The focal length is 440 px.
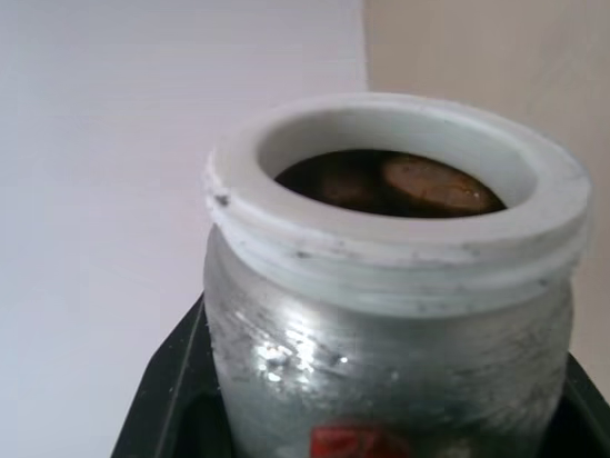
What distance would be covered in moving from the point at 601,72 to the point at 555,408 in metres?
0.229

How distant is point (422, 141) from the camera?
63 millimetres

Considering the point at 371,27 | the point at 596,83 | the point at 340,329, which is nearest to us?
the point at 340,329

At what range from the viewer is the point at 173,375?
6.1 cm

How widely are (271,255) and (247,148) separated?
0.015m

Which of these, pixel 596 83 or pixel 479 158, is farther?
pixel 596 83

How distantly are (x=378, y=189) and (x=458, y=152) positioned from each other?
0.012 meters

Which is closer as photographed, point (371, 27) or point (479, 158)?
point (479, 158)

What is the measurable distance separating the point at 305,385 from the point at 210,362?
0.67 inches

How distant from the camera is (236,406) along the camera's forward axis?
5.8cm

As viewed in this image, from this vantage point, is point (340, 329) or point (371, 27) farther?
point (371, 27)

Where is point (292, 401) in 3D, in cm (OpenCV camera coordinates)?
(-0.1, 2.1, 5.4)

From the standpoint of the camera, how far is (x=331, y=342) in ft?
0.173

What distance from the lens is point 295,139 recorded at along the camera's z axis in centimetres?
6.1

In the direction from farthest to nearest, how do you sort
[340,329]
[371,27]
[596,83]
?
[371,27], [596,83], [340,329]

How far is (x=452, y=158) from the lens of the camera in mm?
64

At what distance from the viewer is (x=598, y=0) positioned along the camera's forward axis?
0.766 ft

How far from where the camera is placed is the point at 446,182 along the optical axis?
0.212ft

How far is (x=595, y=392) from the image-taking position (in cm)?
6.3

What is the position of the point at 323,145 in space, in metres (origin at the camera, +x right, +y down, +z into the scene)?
(0.003, -0.012, 0.062)

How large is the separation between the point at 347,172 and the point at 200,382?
36 mm

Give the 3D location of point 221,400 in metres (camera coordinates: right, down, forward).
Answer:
(-0.011, 0.024, 0.059)
